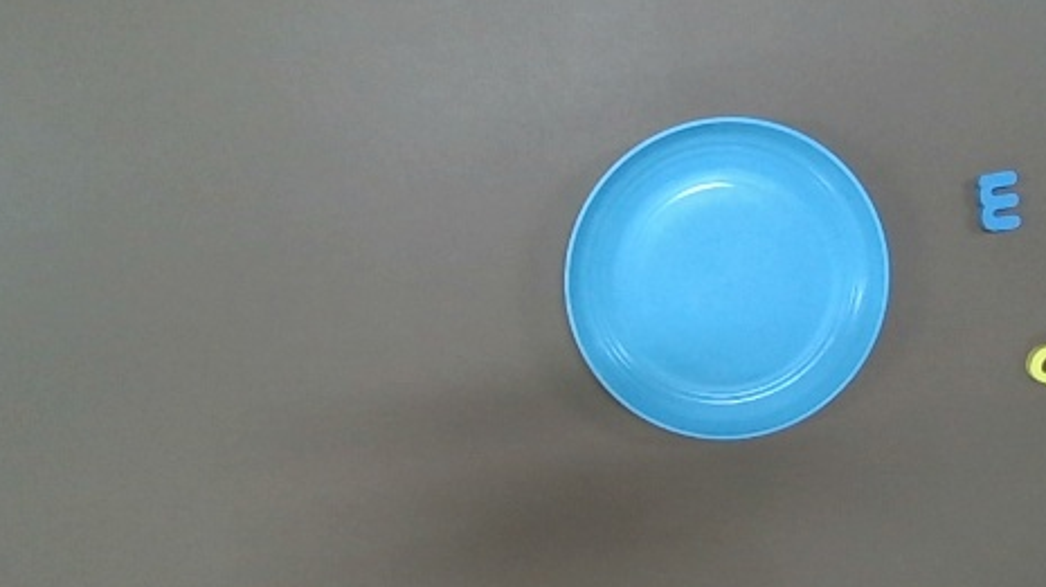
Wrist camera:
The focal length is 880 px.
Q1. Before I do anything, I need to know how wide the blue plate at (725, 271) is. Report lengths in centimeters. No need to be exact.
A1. 20 centimetres

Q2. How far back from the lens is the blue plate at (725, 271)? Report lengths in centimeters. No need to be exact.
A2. 55 centimetres

